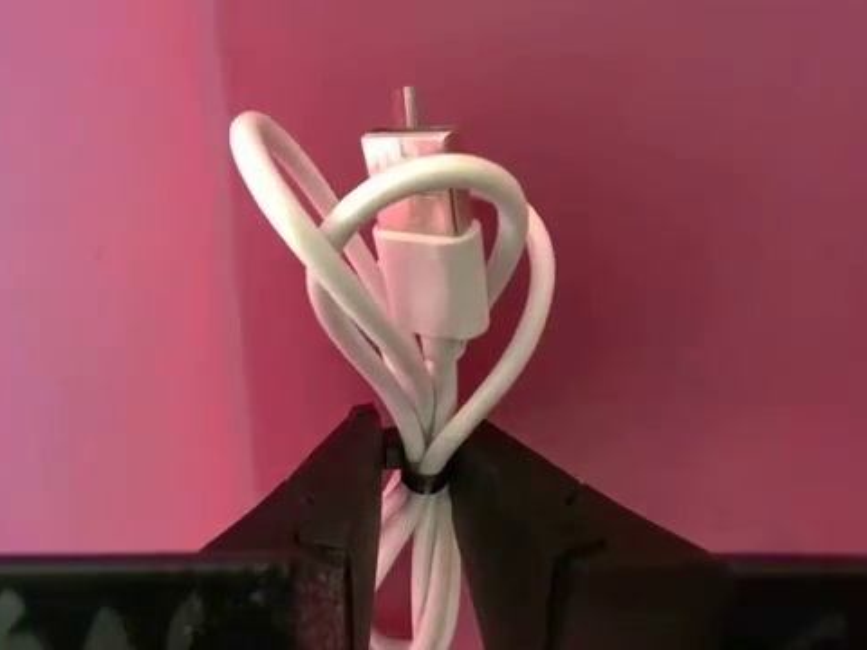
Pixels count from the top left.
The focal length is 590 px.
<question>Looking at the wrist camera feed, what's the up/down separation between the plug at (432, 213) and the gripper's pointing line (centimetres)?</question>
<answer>Up: 4.3 cm</answer>
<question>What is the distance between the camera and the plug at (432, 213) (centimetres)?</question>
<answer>7.9 cm</answer>
